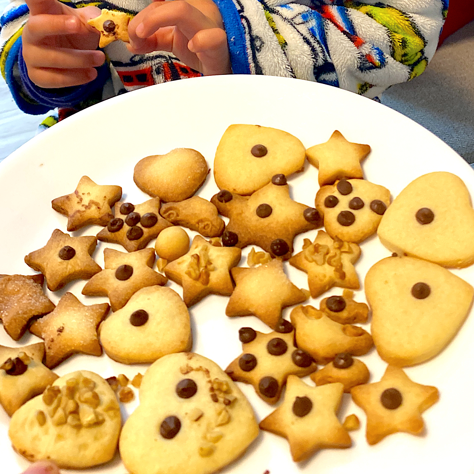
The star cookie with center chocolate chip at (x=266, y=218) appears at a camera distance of 38.6 cm.
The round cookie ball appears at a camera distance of 38.2 cm.
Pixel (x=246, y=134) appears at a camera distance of 41.9 cm.
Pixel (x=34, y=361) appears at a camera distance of 34.8 cm.
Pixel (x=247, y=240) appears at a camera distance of 38.5 cm.
